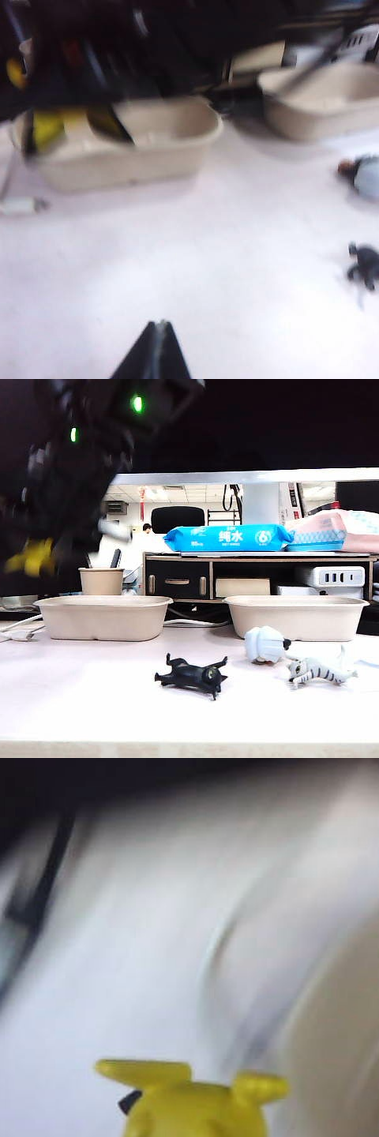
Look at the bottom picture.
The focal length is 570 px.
Please determine how far apart pixel x=325, y=808 and pixel x=261, y=1036 are.
(A) 0.115 m (B) 0.238 m
Answer: A
Depth reading at pixel x=325, y=808?
(A) 0.123 m (B) 0.587 m (C) 0.269 m (D) 1.284 m
Answer: C
Given 0.3 m, is pixel x=363, y=842 nearer the camera than that?
(A) Yes (B) No
Answer: A
How far does pixel x=297, y=1064 lie from the point of view of this shot?
(A) 0.103 m (B) 0.220 m
Answer: B
camera to pixel x=370, y=830 distance pls
(A) 0.127 m (B) 0.254 m (C) 0.090 m (D) 0.180 m
Answer: B
Need depth of pixel x=219, y=914 from the camera.
(A) 0.264 m (B) 0.483 m
Answer: A
depth of pixel x=261, y=1036
(A) 0.109 m (B) 0.052 m (C) 0.231 m
Answer: C
What's the camera depth reading for pixel x=136, y=948?
(A) 0.274 m (B) 0.530 m
Answer: A
